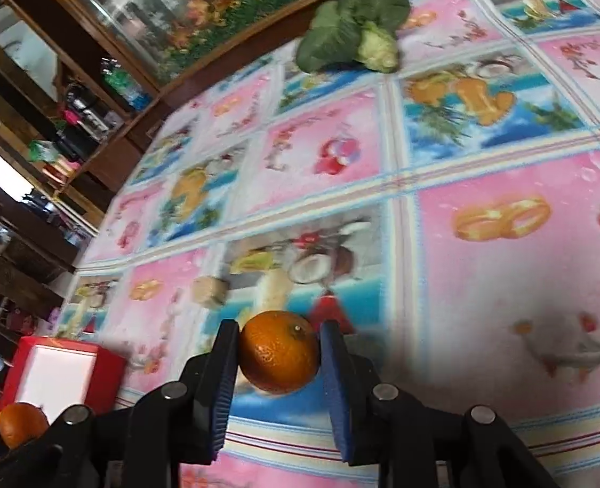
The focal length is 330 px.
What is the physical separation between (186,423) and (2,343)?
3924 millimetres

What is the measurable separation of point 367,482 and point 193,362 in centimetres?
8.6

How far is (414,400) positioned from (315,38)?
13.56 inches

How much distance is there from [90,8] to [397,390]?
1638mm

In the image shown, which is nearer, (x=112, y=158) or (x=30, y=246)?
(x=30, y=246)

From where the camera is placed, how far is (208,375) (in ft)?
0.27

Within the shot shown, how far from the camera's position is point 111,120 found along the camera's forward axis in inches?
54.80

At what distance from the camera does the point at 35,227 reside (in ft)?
8.92

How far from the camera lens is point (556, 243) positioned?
0.385 ft

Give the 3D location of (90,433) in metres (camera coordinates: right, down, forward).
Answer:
(-0.047, 0.043, 0.054)

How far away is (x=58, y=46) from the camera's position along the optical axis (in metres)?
1.00

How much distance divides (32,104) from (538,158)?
2.43 meters

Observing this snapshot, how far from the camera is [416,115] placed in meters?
0.22

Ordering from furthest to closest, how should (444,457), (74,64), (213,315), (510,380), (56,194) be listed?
(56,194) > (74,64) > (213,315) > (510,380) > (444,457)

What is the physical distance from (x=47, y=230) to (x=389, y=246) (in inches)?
152.81

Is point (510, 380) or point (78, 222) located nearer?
point (510, 380)

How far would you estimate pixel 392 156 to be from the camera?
20.7cm

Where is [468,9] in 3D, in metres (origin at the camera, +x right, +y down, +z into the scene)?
(0.196, -0.263, 0.263)

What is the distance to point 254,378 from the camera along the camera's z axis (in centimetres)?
11.2

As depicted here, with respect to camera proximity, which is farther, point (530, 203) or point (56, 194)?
point (56, 194)

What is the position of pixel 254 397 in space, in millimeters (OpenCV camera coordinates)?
(-23, 80, 157)

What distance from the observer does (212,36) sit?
42.14 inches

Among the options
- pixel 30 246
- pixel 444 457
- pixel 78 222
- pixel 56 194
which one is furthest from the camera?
pixel 78 222
